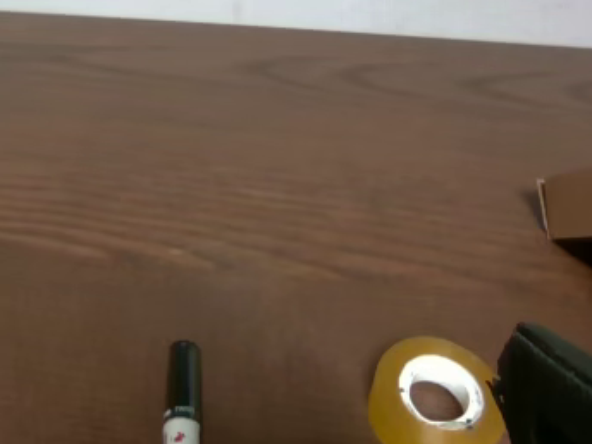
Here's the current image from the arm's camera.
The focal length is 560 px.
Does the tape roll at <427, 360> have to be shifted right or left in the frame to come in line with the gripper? left
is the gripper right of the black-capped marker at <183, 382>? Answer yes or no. yes
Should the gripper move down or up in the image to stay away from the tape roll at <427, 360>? up
